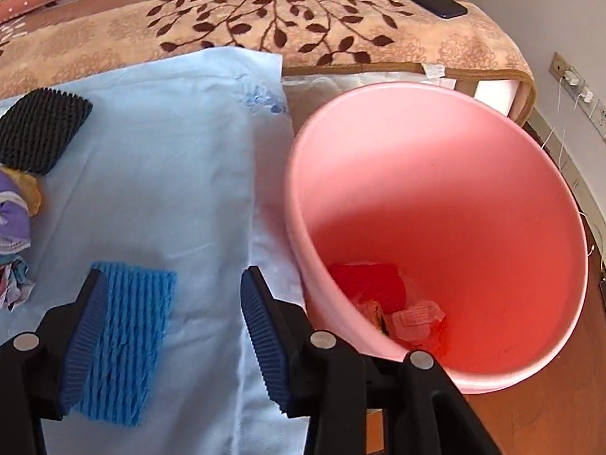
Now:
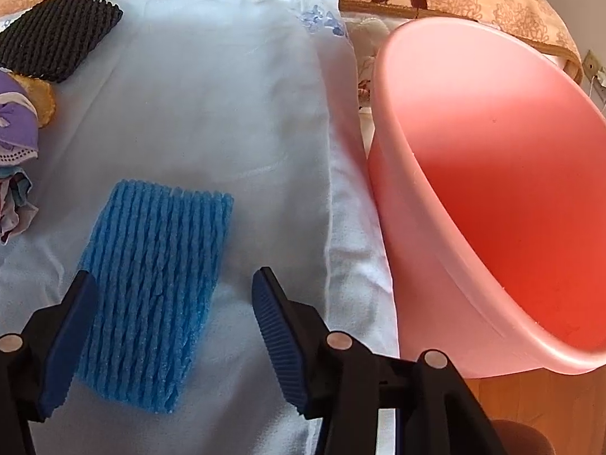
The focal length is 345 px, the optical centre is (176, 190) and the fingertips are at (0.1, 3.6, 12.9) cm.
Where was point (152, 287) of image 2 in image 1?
[119, 338]
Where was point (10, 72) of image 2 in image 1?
[2, 166]
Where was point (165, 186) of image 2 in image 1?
[127, 265]
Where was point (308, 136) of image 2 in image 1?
[236, 217]
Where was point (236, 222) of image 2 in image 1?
[179, 291]
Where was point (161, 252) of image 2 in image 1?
[124, 313]
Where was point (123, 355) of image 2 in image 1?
[100, 386]
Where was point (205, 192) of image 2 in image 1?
[155, 269]
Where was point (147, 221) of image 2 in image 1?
[113, 290]
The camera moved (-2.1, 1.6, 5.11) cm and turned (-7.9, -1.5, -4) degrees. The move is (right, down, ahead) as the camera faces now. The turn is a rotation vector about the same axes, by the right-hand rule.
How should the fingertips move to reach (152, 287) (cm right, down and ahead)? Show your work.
Match in image 1: (119, 338)
Lens distortion: too large to triangulate
Estimated depth ~ 12.3 cm
Right of the camera = (x - centre x) * depth / focal length = (152 - 176) * 12.3 / 345 = -0.9 cm
Down from the camera = (y - centre y) * depth / focal length = (287 - 190) * 12.3 / 345 = 3.5 cm
From the fingertips = (right, down, depth) - fingertips = (-0.9, 3.5, 12.3) - (0.1, 3.6, 12.9) = (-1.0, -0.1, -0.6) cm
Would closing now pinch that exact spot? yes
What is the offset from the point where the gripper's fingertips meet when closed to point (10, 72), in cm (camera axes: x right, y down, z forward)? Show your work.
Match in image 1: (2, 166)
Lens distortion: too large to triangulate
Estimated depth ~ 21.7 cm
Right of the camera ~ -11.9 cm
Down from the camera ~ -8.5 cm
From the fingertips = (right, down, depth) - fingertips = (-11.9, -8.5, 21.7) - (0.1, 3.6, 12.9) = (-12.0, -12.1, 8.8) cm
Would closing now pinch that exact spot? no
